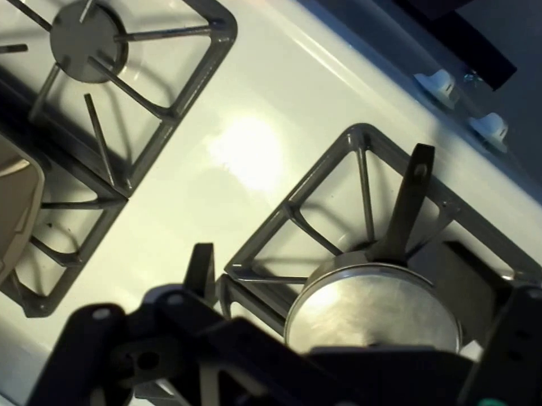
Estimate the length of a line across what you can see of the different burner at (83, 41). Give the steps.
Actual span ≈ 7.5 cm
Endpoints: (50, 41), (117, 41)
Span in the image = 117 - 50 = 67 px
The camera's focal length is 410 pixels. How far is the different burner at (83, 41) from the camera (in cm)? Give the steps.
Distance = focal length · actual span / span in the image = 410 · 7.5 / 67 = 45.9 cm
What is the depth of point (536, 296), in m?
0.115
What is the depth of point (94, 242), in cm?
53.7
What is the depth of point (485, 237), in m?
0.423
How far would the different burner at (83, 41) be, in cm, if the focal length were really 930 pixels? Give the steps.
Distance = focal length · actual span / span in the image = 930 · 7.5 / 67 = 104.1 cm
